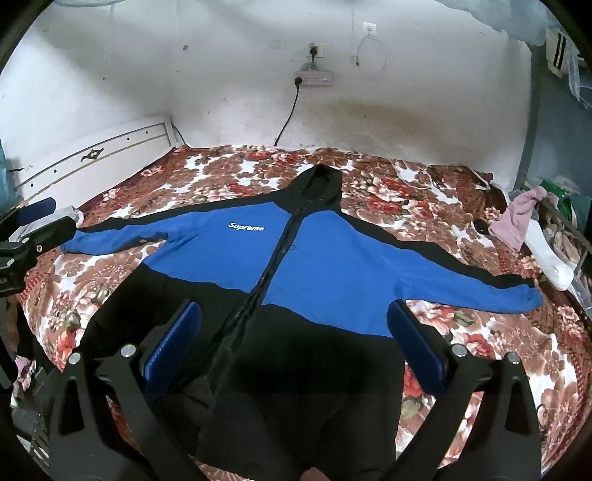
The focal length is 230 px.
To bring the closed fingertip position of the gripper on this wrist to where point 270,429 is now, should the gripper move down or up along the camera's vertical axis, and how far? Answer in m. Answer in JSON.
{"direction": "down", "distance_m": 0.188}

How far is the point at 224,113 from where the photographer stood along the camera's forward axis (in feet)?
3.71

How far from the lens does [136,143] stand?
1.01m

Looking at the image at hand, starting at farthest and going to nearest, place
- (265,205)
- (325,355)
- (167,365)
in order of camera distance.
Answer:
(265,205) → (325,355) → (167,365)

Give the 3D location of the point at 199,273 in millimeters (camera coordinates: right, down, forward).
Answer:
(-198, 74, 434)

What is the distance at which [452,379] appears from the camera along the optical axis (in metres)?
0.05

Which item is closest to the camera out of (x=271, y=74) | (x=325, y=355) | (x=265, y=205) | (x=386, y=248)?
(x=325, y=355)

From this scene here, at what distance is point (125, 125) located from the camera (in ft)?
2.98

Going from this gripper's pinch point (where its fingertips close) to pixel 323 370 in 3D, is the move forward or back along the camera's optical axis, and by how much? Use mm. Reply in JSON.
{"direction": "forward", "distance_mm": 145}

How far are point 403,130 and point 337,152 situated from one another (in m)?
0.35

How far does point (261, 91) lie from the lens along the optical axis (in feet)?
3.31

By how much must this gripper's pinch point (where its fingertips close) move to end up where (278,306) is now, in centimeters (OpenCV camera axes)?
(-3.1, 8.1, 24.7)

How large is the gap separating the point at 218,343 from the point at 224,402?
9.9 centimetres

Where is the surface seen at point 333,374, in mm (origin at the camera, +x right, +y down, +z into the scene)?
(52, 188, 267)

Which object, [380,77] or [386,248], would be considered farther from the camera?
[380,77]

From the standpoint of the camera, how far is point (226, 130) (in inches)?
46.75

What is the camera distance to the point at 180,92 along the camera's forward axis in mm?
1109

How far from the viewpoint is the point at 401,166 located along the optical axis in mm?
943

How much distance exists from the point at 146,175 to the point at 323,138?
3.048ft

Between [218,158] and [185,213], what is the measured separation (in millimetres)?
576

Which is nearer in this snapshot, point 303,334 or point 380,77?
point 303,334

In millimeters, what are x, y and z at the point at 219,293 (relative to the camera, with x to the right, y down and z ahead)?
(-139, 102, 395)

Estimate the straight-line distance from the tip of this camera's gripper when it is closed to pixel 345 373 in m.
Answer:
0.22

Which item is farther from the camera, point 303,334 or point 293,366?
point 303,334

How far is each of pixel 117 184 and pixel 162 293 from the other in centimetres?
89.3

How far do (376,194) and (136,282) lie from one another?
0.84m

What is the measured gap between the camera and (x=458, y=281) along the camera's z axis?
43.5 cm
